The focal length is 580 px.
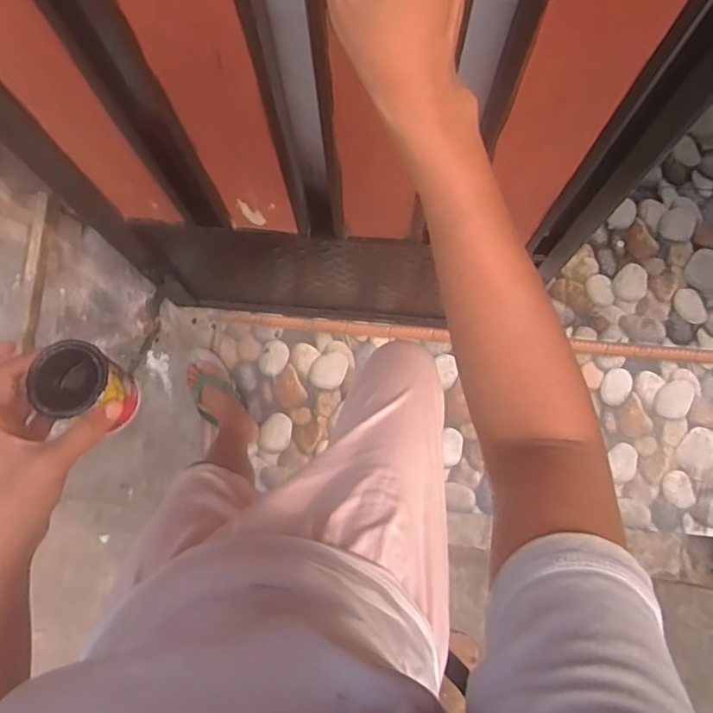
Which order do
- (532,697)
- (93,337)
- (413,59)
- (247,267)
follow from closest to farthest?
(532,697) < (413,59) < (247,267) < (93,337)

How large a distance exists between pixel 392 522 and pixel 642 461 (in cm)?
96.5

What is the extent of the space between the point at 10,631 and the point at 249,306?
1.00 m

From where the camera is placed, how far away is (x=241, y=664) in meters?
0.30

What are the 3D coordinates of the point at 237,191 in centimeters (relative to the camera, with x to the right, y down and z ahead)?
(-16.0, -22.2, 77.9)

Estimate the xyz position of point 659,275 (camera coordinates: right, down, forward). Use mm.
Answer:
(714, -191, 1368)

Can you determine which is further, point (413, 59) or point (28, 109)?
point (28, 109)

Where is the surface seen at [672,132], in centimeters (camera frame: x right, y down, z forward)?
(30.8, -21.8, 56.4)

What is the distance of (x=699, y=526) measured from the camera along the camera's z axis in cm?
132.4

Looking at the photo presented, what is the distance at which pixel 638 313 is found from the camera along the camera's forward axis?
134.3cm

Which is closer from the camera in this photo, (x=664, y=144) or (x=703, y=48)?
(x=703, y=48)

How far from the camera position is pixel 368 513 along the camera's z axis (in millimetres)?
591

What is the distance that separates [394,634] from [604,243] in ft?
3.82

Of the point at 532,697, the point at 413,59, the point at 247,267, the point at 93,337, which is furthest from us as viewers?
the point at 93,337

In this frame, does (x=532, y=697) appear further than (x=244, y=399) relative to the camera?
No

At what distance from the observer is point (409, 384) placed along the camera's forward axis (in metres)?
0.73

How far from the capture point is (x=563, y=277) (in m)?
1.37

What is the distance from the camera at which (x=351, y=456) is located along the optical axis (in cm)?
65.5

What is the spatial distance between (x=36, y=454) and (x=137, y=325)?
3.931 feet

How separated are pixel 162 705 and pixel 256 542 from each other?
8.99 inches

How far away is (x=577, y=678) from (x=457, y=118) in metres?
0.25

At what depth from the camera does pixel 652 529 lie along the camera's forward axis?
133.7 cm

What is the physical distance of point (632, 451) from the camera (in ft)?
4.38
